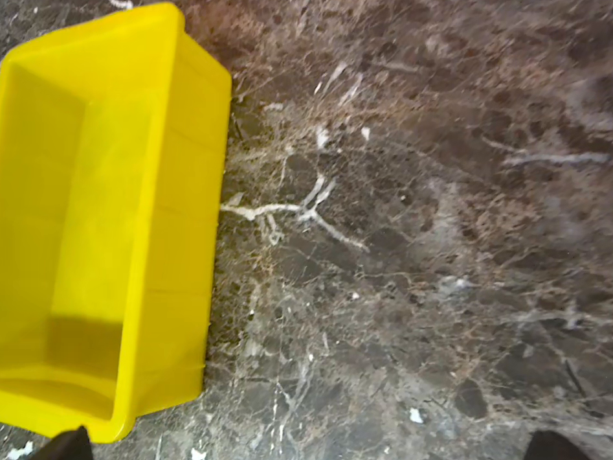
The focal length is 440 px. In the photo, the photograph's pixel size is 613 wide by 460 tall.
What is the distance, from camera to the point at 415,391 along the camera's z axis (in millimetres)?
244

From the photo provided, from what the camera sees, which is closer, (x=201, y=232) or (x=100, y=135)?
(x=201, y=232)

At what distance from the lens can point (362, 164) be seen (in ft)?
0.903

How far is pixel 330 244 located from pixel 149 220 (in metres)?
0.109

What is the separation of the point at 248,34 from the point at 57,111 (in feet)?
0.545

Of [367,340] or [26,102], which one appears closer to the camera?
[367,340]

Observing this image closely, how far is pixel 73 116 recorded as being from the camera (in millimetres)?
359

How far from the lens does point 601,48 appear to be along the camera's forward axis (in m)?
0.228

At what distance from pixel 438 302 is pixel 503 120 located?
0.102 metres

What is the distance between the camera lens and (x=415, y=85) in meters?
0.268

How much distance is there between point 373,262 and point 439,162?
0.223ft

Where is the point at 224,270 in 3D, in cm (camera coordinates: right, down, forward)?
(-5.7, 2.6, 30.6)

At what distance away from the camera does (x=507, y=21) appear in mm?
250

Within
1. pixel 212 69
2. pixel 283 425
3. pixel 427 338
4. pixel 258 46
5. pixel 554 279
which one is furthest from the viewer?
pixel 258 46

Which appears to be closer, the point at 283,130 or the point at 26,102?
the point at 283,130

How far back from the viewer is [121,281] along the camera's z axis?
330 mm

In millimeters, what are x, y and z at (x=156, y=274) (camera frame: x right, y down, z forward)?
(-83, 22, 243)

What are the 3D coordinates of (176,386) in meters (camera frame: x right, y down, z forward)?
(-0.079, 0.088, 0.271)

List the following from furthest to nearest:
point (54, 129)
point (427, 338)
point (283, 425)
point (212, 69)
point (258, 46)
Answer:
point (54, 129) > point (258, 46) > point (212, 69) > point (283, 425) > point (427, 338)

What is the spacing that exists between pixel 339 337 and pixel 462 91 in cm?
15.5

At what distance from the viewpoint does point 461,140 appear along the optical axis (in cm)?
25.2

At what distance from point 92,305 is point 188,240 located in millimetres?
121

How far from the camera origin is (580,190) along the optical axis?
0.735ft
